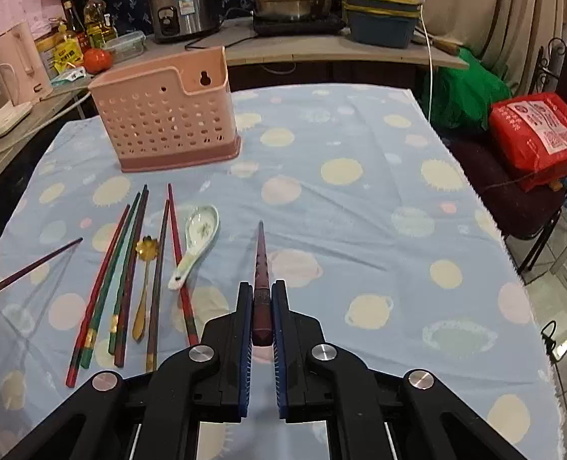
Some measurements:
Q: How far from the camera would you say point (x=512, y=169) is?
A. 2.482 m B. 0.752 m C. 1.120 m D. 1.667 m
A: B
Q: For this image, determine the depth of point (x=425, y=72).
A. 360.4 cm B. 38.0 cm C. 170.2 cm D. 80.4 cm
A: D
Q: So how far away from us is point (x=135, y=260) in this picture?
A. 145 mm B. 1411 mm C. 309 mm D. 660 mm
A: C
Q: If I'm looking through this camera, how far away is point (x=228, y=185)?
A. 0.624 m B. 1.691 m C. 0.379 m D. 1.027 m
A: C
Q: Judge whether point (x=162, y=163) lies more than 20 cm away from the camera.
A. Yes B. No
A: A
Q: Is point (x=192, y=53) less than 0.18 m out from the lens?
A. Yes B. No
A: B
